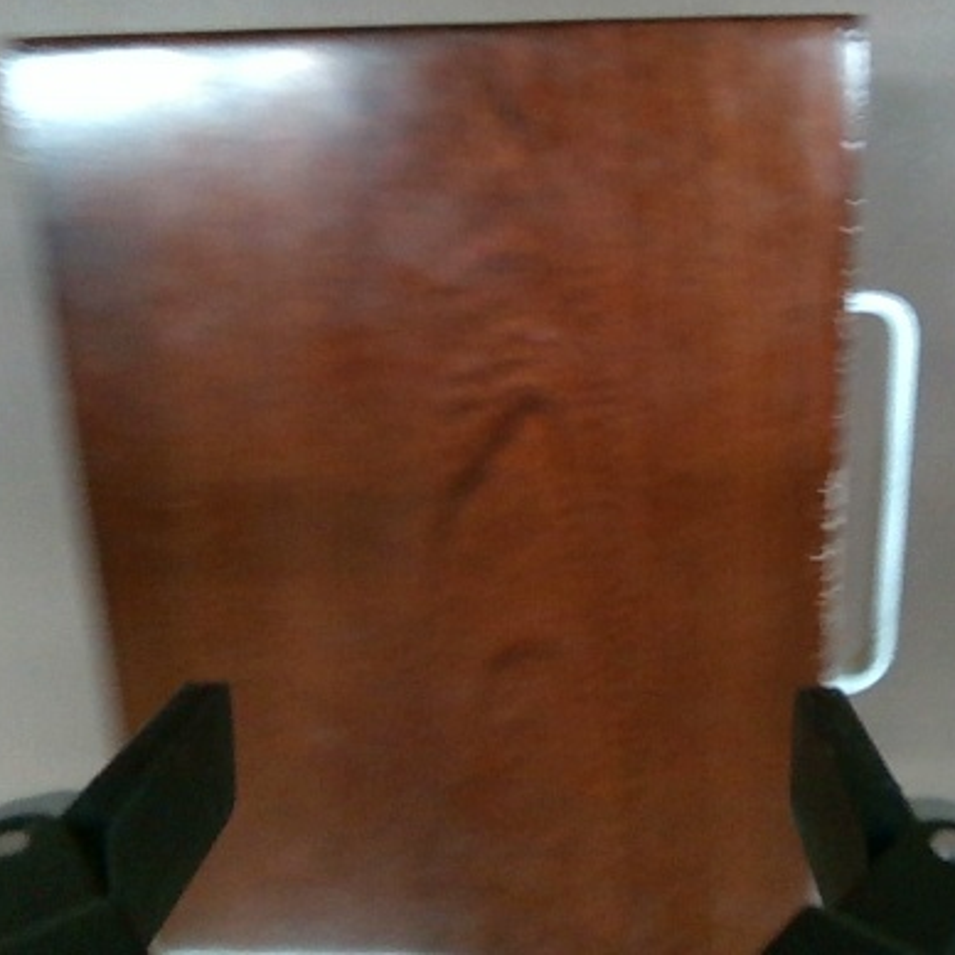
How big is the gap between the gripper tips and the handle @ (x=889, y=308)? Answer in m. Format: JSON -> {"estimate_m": 0.399}
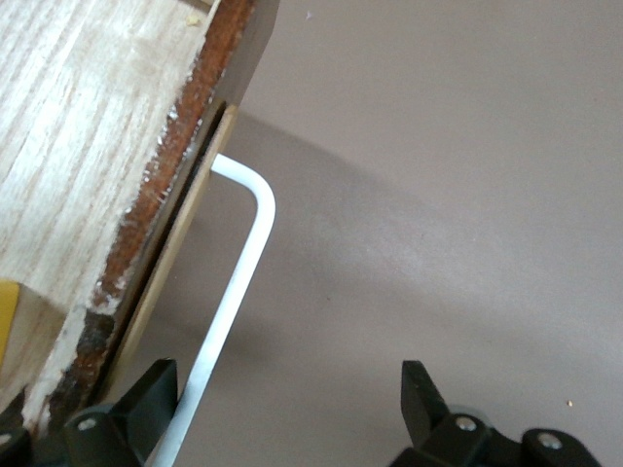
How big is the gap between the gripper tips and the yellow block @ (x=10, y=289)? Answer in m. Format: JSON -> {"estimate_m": 0.126}
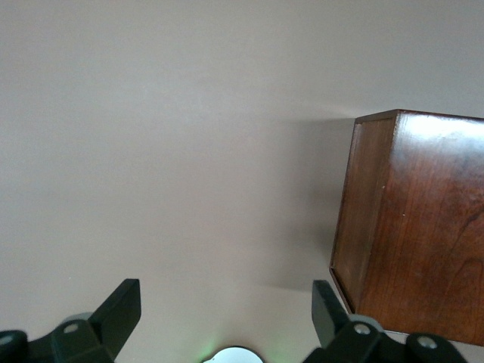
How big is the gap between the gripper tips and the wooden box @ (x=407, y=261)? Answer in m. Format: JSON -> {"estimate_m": 0.386}
